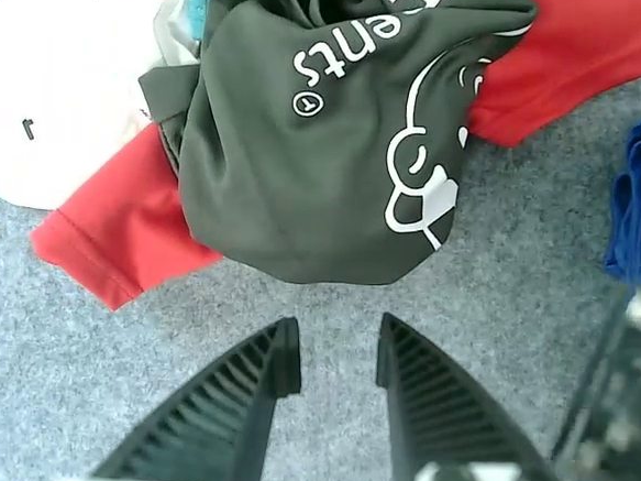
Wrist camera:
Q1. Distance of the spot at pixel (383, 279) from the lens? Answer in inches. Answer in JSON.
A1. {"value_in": 9.4}

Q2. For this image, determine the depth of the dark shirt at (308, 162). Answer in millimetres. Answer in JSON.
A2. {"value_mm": 205}

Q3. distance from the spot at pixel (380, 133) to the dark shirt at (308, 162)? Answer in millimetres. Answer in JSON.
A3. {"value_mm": 33}

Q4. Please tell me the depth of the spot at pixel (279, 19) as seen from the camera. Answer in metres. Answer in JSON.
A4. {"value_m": 0.196}

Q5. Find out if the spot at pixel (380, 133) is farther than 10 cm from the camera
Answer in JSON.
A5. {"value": true}

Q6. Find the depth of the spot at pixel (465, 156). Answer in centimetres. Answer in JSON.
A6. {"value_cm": 25.3}

